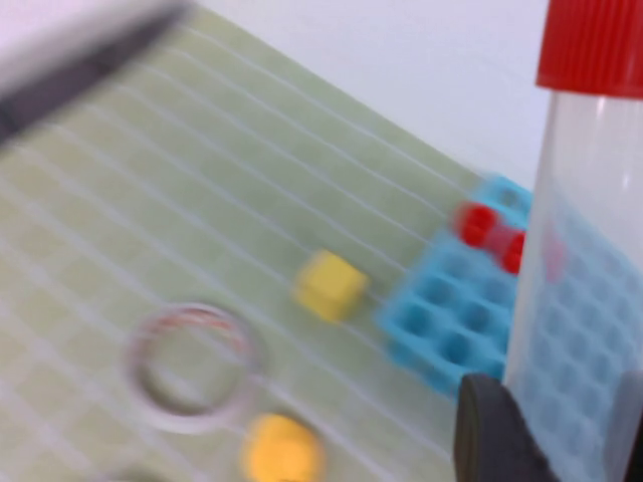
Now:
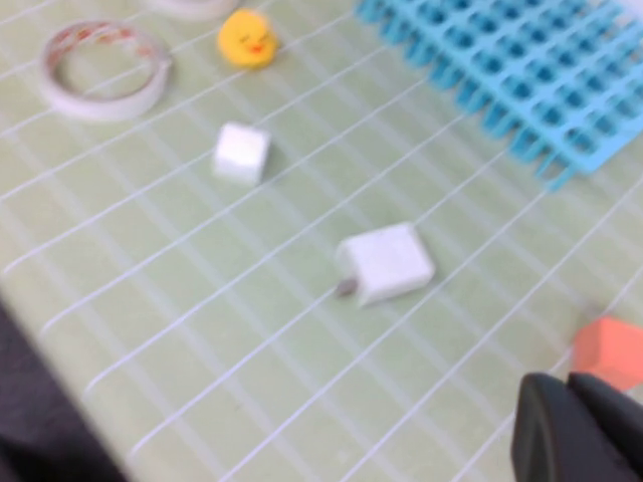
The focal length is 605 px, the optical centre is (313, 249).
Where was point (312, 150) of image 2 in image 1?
out of view
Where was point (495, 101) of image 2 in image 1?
out of view
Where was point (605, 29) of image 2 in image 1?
out of view
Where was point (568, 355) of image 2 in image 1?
out of view
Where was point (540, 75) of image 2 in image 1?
out of view
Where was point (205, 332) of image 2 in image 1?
out of view
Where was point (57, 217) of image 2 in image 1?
out of view
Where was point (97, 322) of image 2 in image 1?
out of view
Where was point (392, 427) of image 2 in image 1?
out of view
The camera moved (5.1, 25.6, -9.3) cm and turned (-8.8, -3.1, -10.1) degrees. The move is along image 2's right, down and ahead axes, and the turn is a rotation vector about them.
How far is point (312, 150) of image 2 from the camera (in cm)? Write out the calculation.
In image 1: out of view, so can't triangulate
Estimated depth ≈ 48.0 cm
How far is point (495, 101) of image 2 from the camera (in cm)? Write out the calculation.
In image 1: out of view, so can't triangulate
Estimated depth ≈ 49.5 cm
